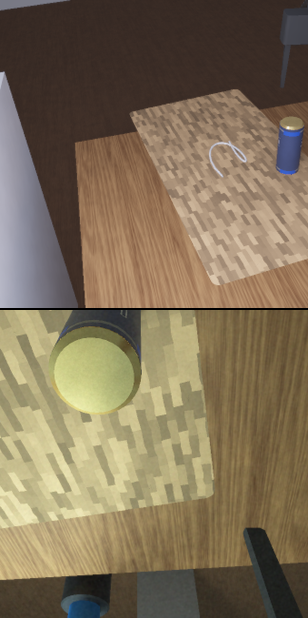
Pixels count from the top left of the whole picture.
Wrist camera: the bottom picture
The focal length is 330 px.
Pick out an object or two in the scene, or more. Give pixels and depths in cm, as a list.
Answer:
- can [100,348]: 17.3 cm

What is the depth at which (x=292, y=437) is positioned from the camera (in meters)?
0.386

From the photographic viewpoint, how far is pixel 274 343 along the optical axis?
1.032ft

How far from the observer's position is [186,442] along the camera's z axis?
38.3 centimetres

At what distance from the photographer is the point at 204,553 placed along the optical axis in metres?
0.527

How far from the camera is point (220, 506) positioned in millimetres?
457

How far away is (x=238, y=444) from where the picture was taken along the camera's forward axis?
1.274ft

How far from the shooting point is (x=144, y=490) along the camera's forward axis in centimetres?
43.2
